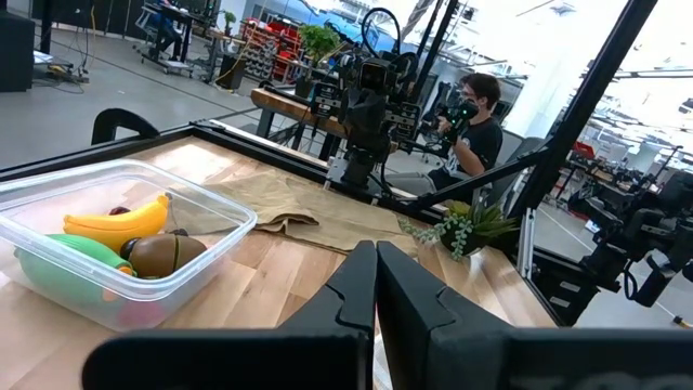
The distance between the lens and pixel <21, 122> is 2.40 metres.
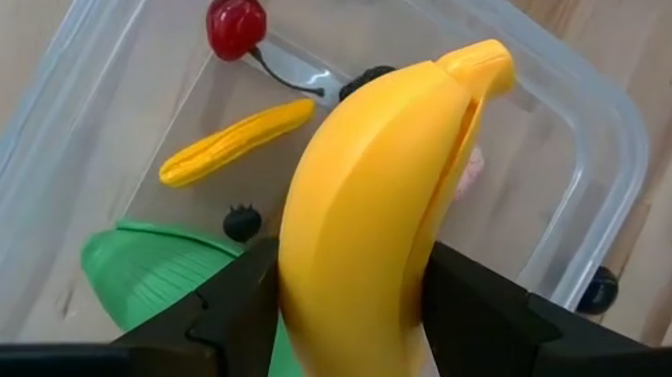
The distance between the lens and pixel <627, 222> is 0.23 metres.
